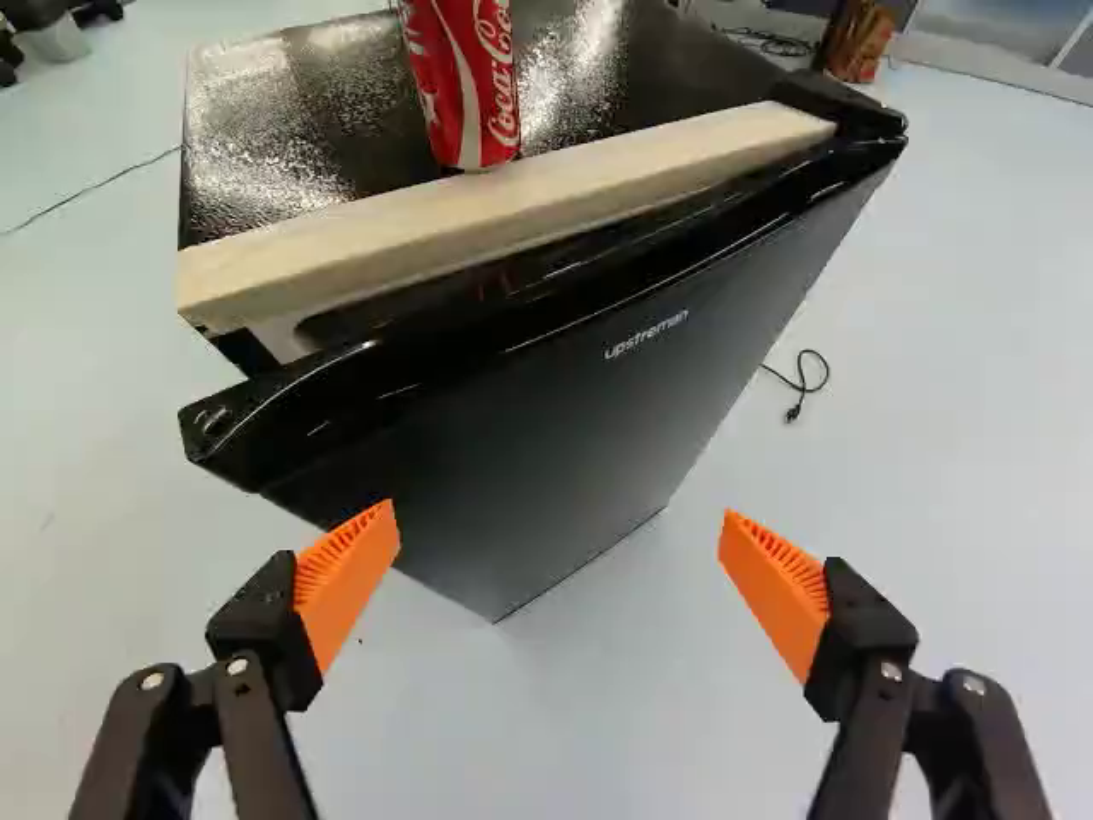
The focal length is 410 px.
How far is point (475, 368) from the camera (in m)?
0.242
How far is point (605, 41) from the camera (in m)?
0.372
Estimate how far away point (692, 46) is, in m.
0.370
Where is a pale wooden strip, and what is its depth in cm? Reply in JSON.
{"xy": [497, 212], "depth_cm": 23.9}
